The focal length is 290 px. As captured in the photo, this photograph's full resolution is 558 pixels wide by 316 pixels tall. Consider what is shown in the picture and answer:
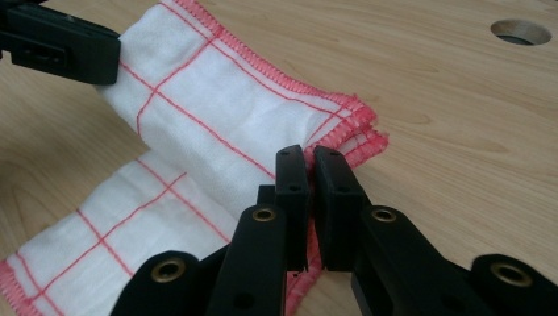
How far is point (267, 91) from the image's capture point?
0.119m

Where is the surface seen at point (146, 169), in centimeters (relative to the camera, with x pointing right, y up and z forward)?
(-8.9, -0.8, 19.3)

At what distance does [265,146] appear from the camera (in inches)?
4.04

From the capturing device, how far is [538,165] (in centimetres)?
18.3

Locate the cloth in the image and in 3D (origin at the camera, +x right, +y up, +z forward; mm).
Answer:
[217, 112], at (-25, 19, 119)

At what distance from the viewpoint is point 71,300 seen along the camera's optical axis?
5.78 inches

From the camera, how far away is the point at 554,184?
0.173m

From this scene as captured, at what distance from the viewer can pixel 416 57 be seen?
0.867 feet

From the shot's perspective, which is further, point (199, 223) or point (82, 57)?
point (199, 223)

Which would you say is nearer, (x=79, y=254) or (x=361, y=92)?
(x=79, y=254)

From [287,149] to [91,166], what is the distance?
7.17 inches

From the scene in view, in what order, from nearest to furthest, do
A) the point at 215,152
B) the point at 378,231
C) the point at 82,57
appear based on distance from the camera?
1. the point at 378,231
2. the point at 215,152
3. the point at 82,57

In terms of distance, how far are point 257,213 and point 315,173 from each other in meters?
0.027

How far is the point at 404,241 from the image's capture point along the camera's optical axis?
0.201 feet

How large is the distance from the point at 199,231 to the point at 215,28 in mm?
110

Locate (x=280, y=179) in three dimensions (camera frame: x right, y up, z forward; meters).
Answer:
(0.001, -0.006, 0.078)

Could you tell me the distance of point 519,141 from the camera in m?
0.196

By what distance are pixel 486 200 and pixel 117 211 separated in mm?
224
